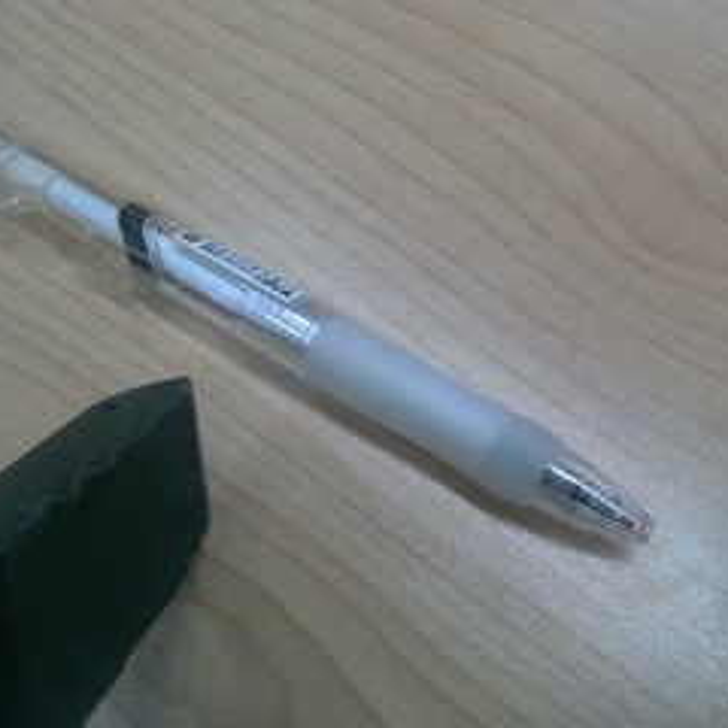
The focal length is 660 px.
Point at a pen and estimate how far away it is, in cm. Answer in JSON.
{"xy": [495, 447], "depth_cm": 9.1}
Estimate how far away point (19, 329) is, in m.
0.111
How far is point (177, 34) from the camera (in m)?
0.144
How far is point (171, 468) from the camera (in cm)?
7.5
